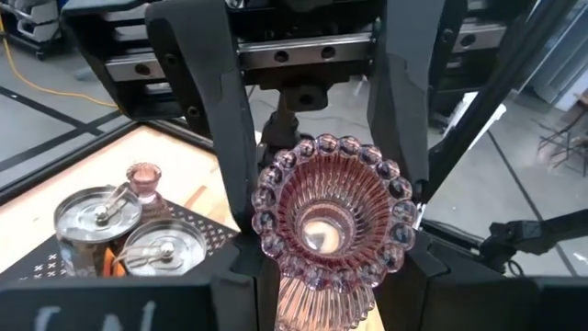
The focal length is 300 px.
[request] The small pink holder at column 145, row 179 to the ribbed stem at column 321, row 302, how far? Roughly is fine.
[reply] Approx. 0.30 m
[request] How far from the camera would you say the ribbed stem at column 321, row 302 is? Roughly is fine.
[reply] Approx. 0.09 m
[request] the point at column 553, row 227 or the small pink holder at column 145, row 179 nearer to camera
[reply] The small pink holder at column 145, row 179
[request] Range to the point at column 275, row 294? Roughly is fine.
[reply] Approx. 0.08 m
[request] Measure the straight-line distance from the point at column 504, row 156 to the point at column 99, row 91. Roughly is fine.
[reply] Approx. 4.74 m
